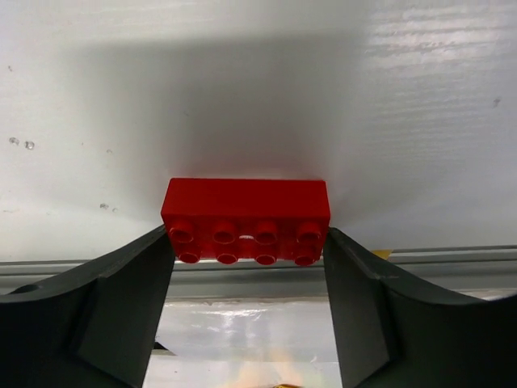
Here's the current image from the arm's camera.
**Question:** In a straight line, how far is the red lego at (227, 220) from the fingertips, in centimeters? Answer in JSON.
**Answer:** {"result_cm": 2.9}

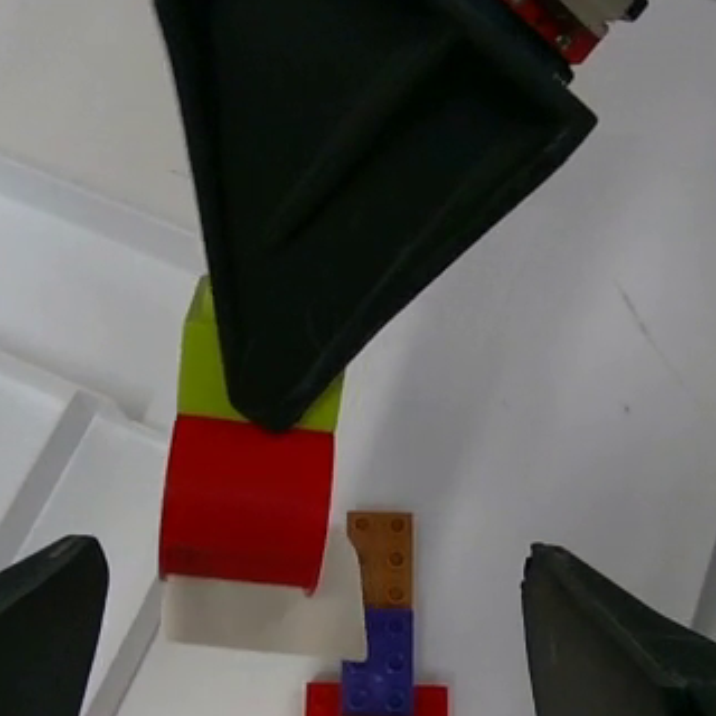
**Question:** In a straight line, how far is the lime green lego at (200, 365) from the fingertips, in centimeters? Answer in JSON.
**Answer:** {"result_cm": 4.8}

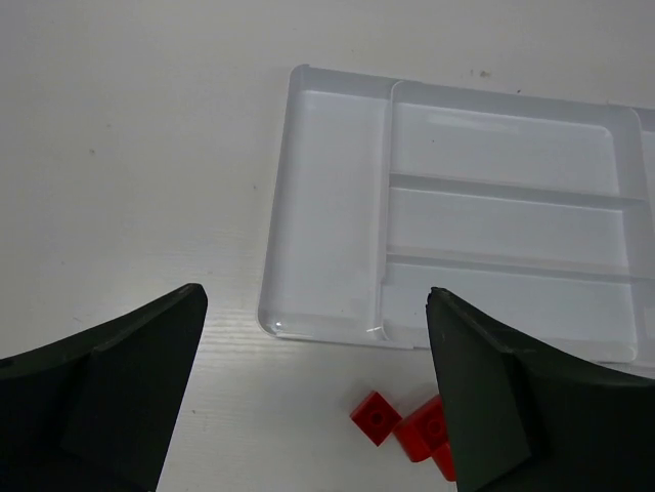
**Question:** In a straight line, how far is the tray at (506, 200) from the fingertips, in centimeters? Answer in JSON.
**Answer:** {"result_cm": 33.9}

